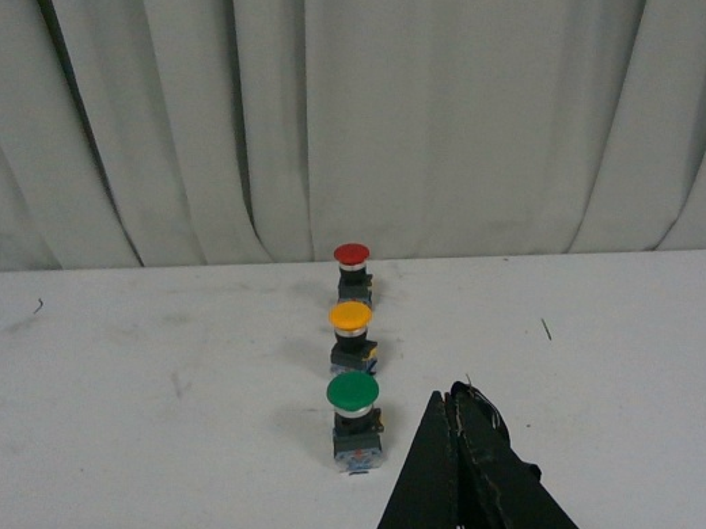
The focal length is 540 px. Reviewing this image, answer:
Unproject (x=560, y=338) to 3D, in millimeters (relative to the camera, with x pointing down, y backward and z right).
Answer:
(76, -545, 214)

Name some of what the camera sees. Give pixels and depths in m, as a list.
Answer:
- yellow button (349, 334): 0.478 m

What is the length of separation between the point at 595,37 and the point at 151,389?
56.0cm

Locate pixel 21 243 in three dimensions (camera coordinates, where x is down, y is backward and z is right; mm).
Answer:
(-27, -713, -424)

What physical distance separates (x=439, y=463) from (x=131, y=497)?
411 millimetres

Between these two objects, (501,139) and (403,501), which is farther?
(501,139)

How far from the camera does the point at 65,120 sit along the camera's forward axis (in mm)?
603

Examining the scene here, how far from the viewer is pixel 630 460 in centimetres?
41.0

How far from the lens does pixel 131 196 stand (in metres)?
0.654

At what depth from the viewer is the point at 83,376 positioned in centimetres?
54.3

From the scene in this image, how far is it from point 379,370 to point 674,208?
420 mm

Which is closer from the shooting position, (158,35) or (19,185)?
(158,35)

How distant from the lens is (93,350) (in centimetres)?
57.6

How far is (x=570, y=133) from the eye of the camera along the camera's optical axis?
0.592 meters

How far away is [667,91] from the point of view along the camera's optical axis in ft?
1.806

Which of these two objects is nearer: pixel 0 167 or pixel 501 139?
pixel 501 139

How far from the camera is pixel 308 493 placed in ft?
1.329

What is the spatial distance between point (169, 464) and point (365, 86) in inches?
15.94
